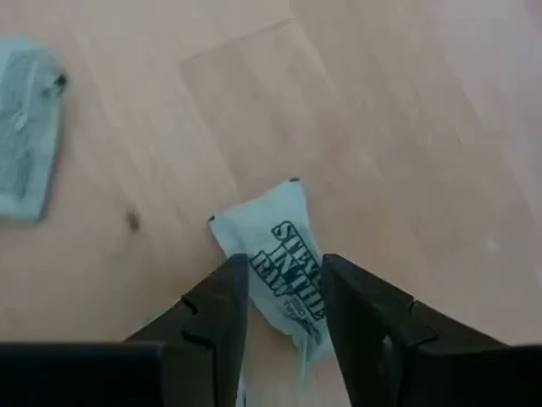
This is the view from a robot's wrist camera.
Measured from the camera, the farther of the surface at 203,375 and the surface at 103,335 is the surface at 103,335.
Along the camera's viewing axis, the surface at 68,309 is 103 mm out.
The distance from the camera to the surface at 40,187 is 104 mm.
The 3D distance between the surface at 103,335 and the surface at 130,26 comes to 100 mm.
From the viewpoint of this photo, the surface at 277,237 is 117 mm away.
